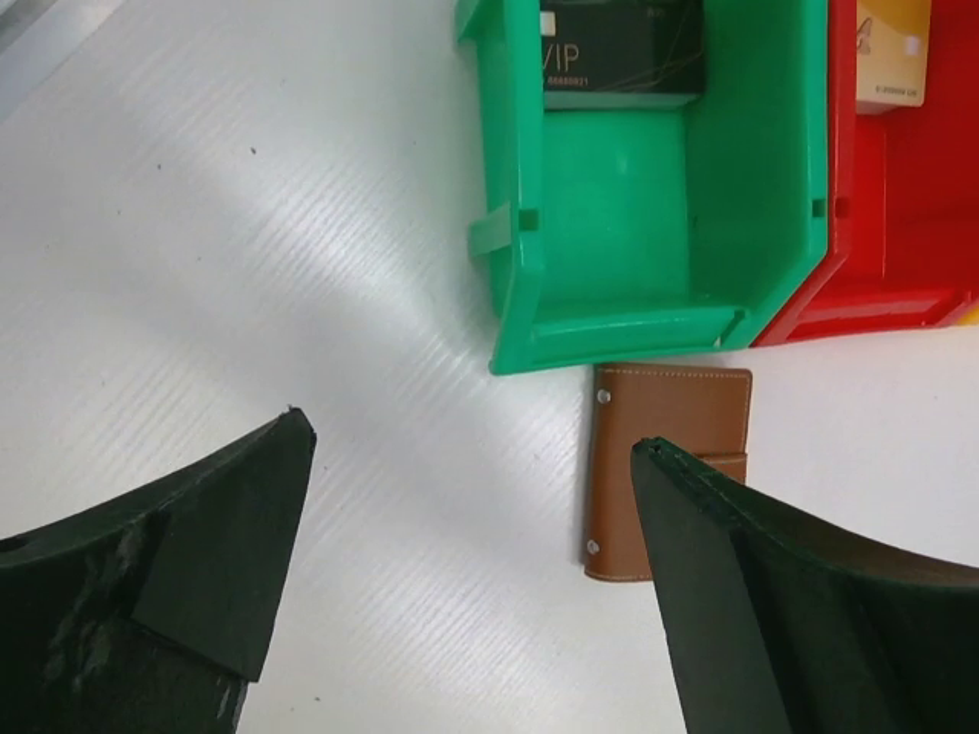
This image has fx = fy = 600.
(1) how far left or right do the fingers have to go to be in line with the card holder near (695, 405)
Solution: right: 10.3 centimeters
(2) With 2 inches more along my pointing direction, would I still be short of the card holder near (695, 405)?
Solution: yes
